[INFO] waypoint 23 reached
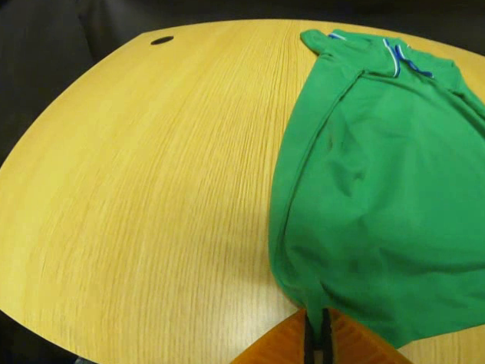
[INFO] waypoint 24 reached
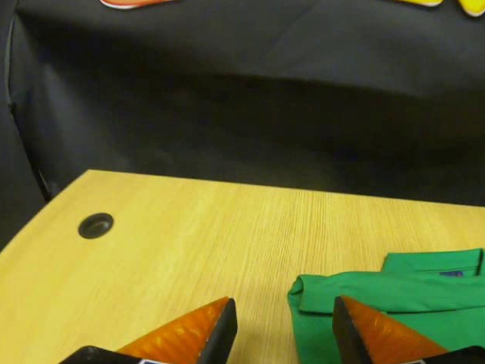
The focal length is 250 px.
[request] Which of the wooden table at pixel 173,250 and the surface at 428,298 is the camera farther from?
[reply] the wooden table at pixel 173,250
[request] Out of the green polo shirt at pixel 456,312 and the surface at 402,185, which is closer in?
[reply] the green polo shirt at pixel 456,312
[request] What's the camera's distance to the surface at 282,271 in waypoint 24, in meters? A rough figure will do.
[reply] 0.24m
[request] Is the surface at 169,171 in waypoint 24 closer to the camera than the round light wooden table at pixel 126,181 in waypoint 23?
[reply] nope
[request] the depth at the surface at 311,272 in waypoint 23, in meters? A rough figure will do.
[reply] 0.14m
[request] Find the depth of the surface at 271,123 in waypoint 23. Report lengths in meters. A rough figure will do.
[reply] 0.25m
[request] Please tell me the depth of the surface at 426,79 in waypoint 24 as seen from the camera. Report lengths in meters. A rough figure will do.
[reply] 0.22m
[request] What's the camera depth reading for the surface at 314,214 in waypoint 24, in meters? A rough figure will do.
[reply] 0.32m
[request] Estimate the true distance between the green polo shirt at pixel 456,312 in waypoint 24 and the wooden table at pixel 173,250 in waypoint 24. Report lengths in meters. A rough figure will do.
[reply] 0.32m
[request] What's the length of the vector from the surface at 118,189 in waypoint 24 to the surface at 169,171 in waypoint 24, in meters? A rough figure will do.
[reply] 0.11m
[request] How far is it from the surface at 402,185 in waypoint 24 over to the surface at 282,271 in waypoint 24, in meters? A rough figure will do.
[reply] 0.23m
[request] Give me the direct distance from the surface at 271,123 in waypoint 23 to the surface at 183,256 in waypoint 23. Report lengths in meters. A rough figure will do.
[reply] 0.17m
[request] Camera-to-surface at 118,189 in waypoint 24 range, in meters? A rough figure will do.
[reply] 0.42m
